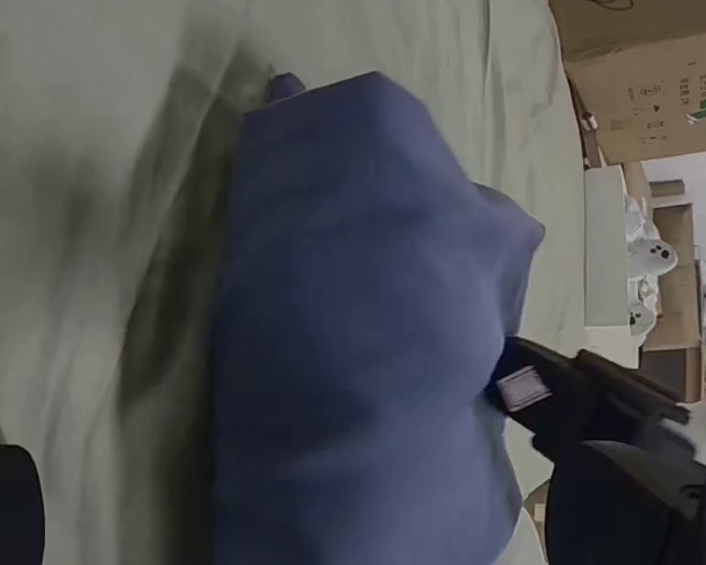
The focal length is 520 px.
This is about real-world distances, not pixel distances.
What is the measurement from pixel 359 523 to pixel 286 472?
0.97 inches

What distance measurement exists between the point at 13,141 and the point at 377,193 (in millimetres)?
94

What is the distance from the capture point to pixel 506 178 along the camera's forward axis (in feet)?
1.339

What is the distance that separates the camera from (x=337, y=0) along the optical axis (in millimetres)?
223

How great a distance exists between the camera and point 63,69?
11.4 cm

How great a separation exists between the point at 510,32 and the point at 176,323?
48.7 centimetres

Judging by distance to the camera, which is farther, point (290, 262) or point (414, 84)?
point (414, 84)

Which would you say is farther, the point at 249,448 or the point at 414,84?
the point at 414,84

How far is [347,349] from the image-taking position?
136mm

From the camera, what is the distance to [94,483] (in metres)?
0.119

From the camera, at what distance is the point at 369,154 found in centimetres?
13.6

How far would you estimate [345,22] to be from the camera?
8.95 inches

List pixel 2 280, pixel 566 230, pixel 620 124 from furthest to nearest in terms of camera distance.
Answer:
pixel 620 124 → pixel 566 230 → pixel 2 280

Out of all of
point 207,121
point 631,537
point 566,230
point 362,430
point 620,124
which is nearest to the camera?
point 631,537

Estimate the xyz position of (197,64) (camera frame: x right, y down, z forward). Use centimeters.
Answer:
(-4.9, -7.0, 15.2)

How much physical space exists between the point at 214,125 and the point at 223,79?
1.8cm

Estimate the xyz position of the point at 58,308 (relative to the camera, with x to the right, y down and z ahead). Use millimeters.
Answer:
(-71, 8, 114)

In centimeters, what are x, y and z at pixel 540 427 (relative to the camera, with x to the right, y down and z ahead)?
(9.2, 7.2, 24.1)

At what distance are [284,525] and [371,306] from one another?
6.3 cm

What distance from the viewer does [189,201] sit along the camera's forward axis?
0.150m

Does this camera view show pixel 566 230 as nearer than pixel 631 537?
No

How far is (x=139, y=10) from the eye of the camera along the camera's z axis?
13.3 cm

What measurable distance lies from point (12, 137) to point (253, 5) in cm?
11.0
